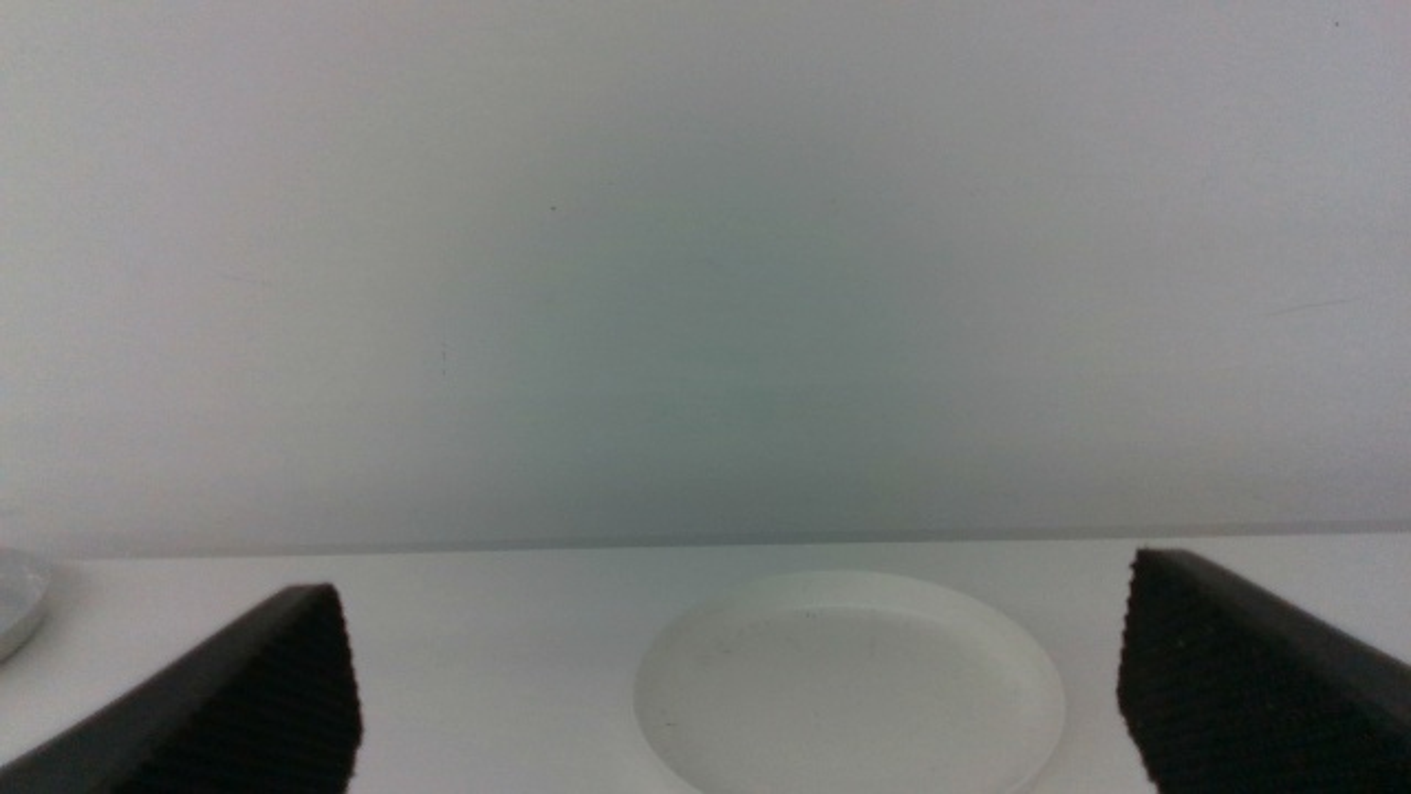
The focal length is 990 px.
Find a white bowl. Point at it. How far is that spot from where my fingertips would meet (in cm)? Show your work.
Where the fingertips would meet: pixel (752, 671), depth ≈ 11.9 cm
White bowl: pixel (849, 684), depth ≈ 47.8 cm
Forward = object depth − fingertip depth = 47.8 − 11.9 = 35.9 cm
Right of the fingertips ≈ 6.9 cm
Down from the fingertips ≈ 10.3 cm
Total distance = √(forward² + right² + down²) = √(35.9² + 6.9² + 10.3²) = 38.0 cm
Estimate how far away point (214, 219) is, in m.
0.62
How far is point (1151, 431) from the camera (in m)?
0.64
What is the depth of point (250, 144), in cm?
60.0
